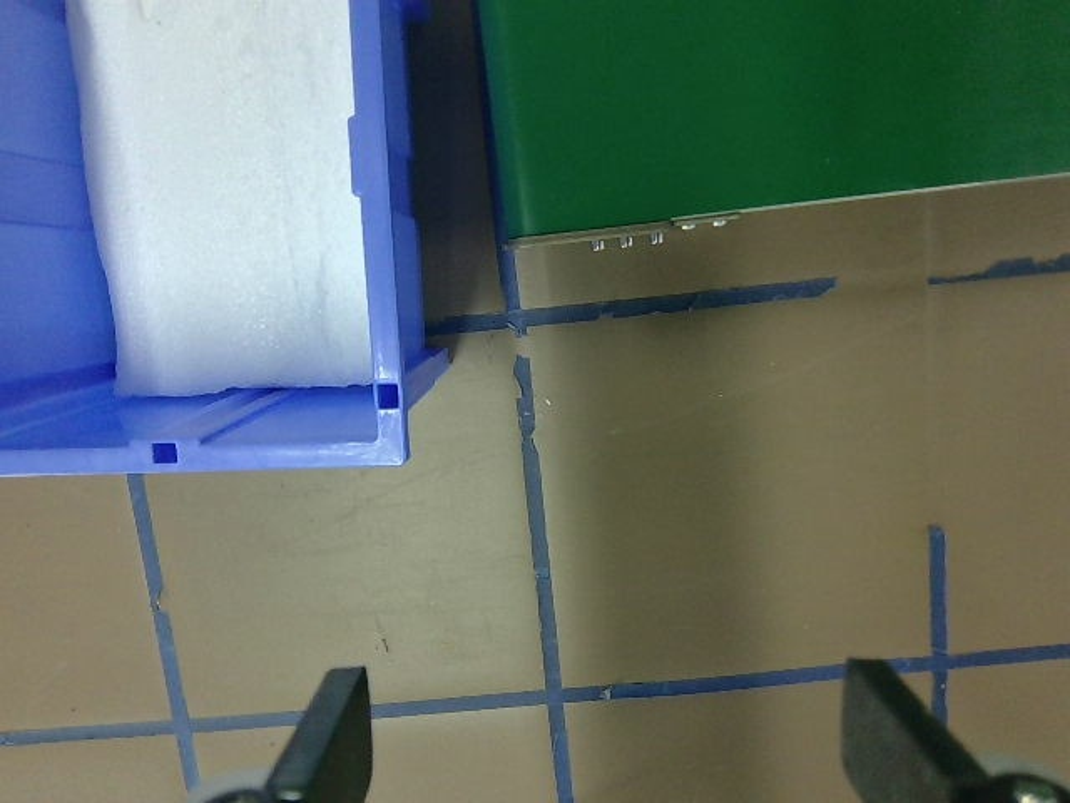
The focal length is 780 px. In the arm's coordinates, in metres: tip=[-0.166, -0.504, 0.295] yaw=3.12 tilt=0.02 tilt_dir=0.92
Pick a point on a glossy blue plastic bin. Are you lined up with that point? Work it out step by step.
Glossy blue plastic bin: at (64, 425)
Going straight down, the gripper lands at: (569, 438)
Offset right in the image ≈ -0.236 m
Offset up in the image ≈ 0.027 m
Image right, in the arm's axes = (cos(yaw), sin(yaw)) = (cos(3.12), sin(3.12)) = (-1.000, 0.022)
Image up, in the arm's axes = (-sin(yaw), cos(yaw)) = (-0.022, -1.000)
Move = offset right * image right + offset up * image up = -0.236 * (-1.000, 0.022) + 0.027 * (-0.022, -1.000) = (0.235, -0.032) m
Goal = tip + move = (-0.166, -0.504) + (0.235, -0.032) = (0.069, -0.536) m
Distance to move = sqrt(0.235^2 + (-0.032)^2) = 0.237 m
Lined up (within 0.02 m)? 0.237 >= 0.02, so no
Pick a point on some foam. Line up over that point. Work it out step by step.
Foam: at (218, 101)
Going straight down, the gripper lands at: (569, 438)
Offset right in the image ≈ -0.176 m
Offset up in the image ≈ 0.184 m
Image right, in the arm's axes = (cos(yaw), sin(yaw)) = (cos(3.12), sin(3.12)) = (-1.000, 0.022)
Image up, in the arm's axes = (-sin(yaw), cos(yaw)) = (-0.022, -1.000)
Move = offset right * image right + offset up * image up = -0.176 * (-1.000, 0.022) + 0.184 * (-0.022, -1.000) = (0.172, -0.188) m
Goal = tip + move = (-0.166, -0.504) + (0.172, -0.188) = (0.006, -0.692) m
Distance to move = sqrt(0.172^2 + (-0.188)^2) = 0.255 m
Lined up before the move (within 0.02 m)? 0.255 >= 0.02, so no
